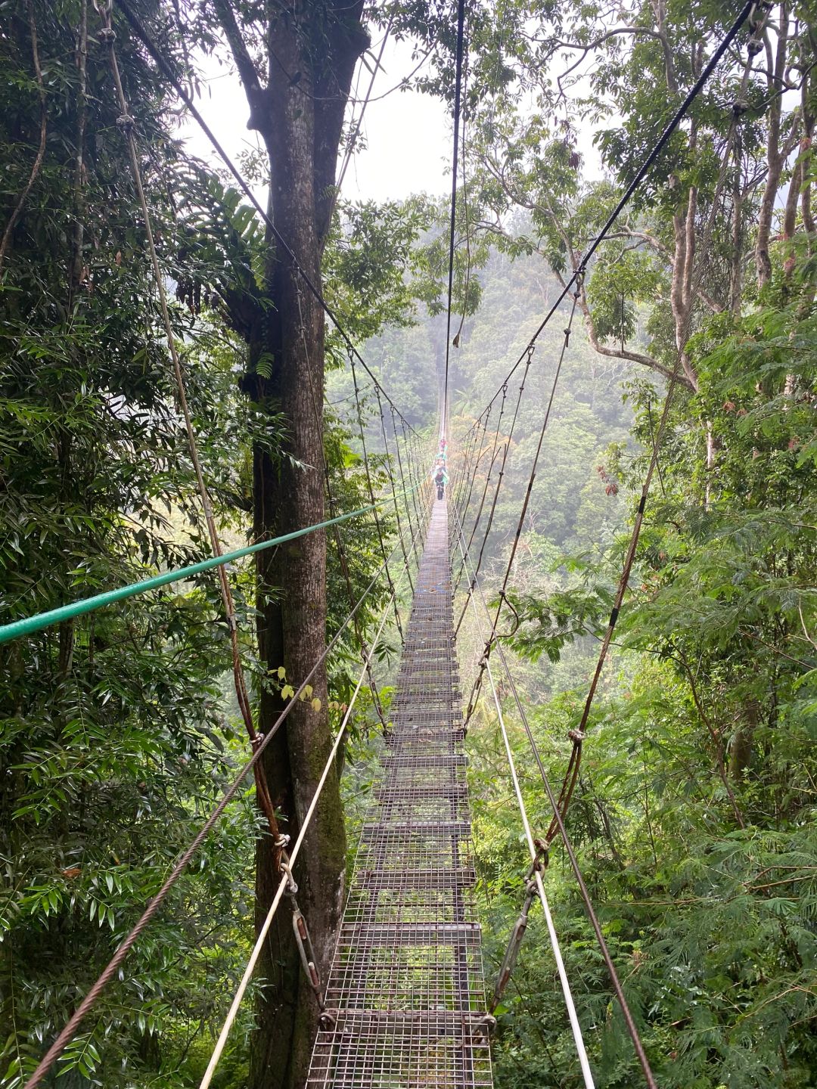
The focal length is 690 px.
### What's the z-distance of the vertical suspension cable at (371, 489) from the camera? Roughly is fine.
491 centimetres

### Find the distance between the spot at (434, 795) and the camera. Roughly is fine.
364 centimetres

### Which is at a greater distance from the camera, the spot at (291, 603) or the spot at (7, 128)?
the spot at (291, 603)

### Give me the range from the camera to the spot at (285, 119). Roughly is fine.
367 centimetres

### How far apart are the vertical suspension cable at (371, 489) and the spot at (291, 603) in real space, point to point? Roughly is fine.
156 centimetres

